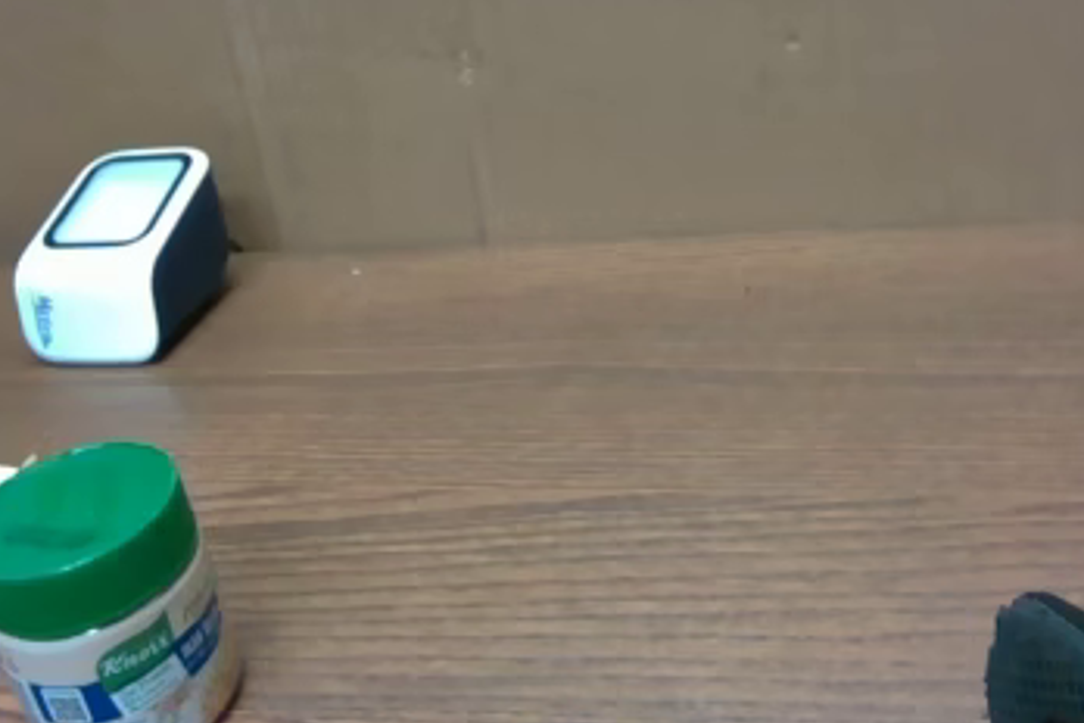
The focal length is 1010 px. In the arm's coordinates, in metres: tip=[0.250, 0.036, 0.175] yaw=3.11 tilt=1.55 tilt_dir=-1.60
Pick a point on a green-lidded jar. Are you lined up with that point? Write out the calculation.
Green-lidded jar: at (76, 540)
Where the gripper would land if it went straight down: below the picture
Gap right in the picture ~ -0.139 m
Gap up in the picture ~ 0.158 m
Picture right, in the arm's axes = (cos(yaw), sin(yaw)) = (cos(3.11), sin(3.11)) = (-1.000, 0.032)
Picture up, in the arm's axes = (-sin(yaw), cos(yaw)) = (-0.032, -1.000)
Move = gap right * picture right + gap up * picture up = -0.139 * (-1.000, 0.032) + 0.158 * (-0.032, -1.000) = (0.134, -0.162) m
Goal = tip + move = (0.250, 0.036) + (0.134, -0.162) = (0.384, -0.126) m
Length of the move = sqrt(0.134**2 + (-0.162)**2) = 0.210 m
Lined up (within 0.02 m)? 0.210 >= 0.02, so no
